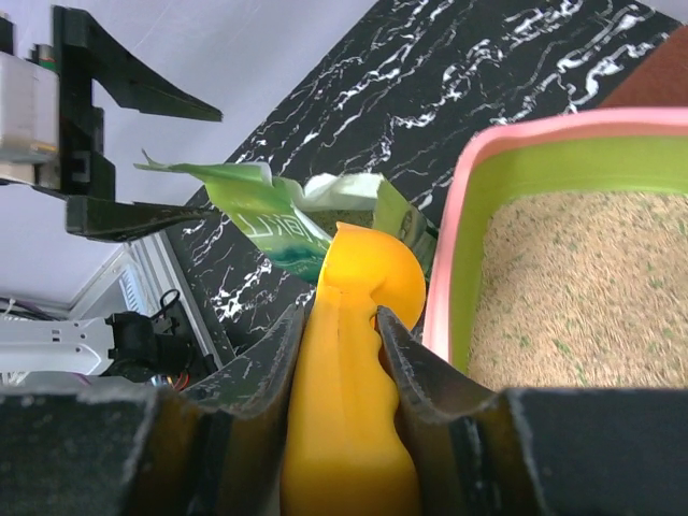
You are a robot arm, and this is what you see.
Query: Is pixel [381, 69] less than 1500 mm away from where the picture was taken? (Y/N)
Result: Y.
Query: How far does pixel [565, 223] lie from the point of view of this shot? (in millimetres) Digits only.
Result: 463
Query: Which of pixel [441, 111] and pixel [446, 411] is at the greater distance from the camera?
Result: pixel [441, 111]
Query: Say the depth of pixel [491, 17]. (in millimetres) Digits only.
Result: 582
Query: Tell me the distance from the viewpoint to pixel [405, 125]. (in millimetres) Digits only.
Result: 604
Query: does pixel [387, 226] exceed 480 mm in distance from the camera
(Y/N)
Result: N.
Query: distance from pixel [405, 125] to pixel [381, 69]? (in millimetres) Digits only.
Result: 118
